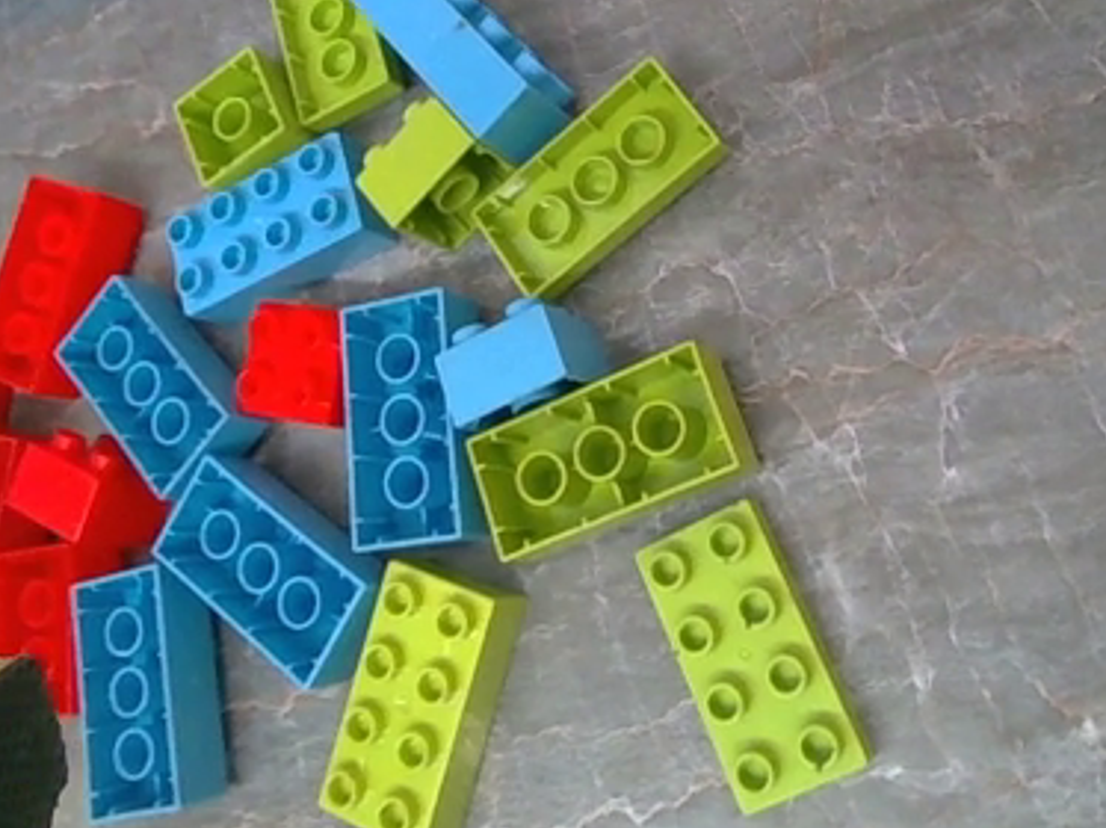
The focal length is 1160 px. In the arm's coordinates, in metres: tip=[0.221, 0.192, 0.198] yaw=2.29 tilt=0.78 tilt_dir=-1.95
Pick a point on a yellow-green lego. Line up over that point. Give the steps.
Yellow-green lego: at (758, 672)
Where the gripper would land: (956, 604)
Error right in the picture ≈ -0.044 m
Error up in the picture ≈ -0.016 m
Picture right, in the arm's axes = (cos(yaw), sin(yaw)) = (cos(2.29), sin(2.29)) = (-0.659, 0.752)
Picture up, in the arm's axes = (-sin(yaw), cos(yaw)) = (-0.752, -0.659)
Move = error right × picture right + error up × picture up = -0.044 × (-0.659, 0.752) + (-0.016) × (-0.752, -0.659) = (0.041, -0.023) m
Target = tip + move = (0.221, 0.192) + (0.041, -0.023) = (0.262, 0.169) m
Distance to move = √(0.041² + (-0.023)²) = 0.047 m
Lined up to begin with (within 0.02 m)? 0.047 ≥ 0.02, so no
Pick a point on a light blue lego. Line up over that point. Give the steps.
Light blue lego: at (161, 388)
Where the gripper would land: (956, 604)
Error right in the picture ≈ -0.211 m
Error up in the picture ≈ 0.056 m
Picture right, in the arm's axes = (cos(yaw), sin(yaw)) = (cos(2.29), sin(2.29)) = (-0.659, 0.752)
Picture up, in the arm's axes = (-sin(yaw), cos(yaw)) = (-0.752, -0.659)
Move = error right × picture right + error up × picture up = -0.211 × (-0.659, 0.752) + 0.056 × (-0.752, -0.659) = (0.097, -0.196) m
Target = tip + move = (0.221, 0.192) + (0.097, -0.196) = (0.318, -0.004) m
Distance to move = √(0.097² + (-0.196)²) = 0.219 m
Lined up to begin with (within 0.02 m)? 0.219 ≥ 0.02, so no
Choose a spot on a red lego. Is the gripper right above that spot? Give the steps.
Red lego: at (75, 235)
Where the gripper would land: (956, 604)
Error right in the picture ≈ -0.254 m
Error up in the picture ≈ 0.106 m
Picture right, in the arm's axes = (cos(yaw), sin(yaw)) = (cos(2.29), sin(2.29)) = (-0.659, 0.752)
Picture up, in the arm's axes = (-sin(yaw), cos(yaw)) = (-0.752, -0.659)
Move = error right × picture right + error up × picture up = -0.254 × (-0.659, 0.752) + 0.106 × (-0.752, -0.659) = (0.088, -0.261) m
Target = tip + move = (0.221, 0.192) + (0.088, -0.261) = (0.309, -0.069) m
Distance to move = √(0.088² + (-0.261)²) = 0.275 m
Lined up (within 0.02 m)? 0.275 ≥ 0.02, so no
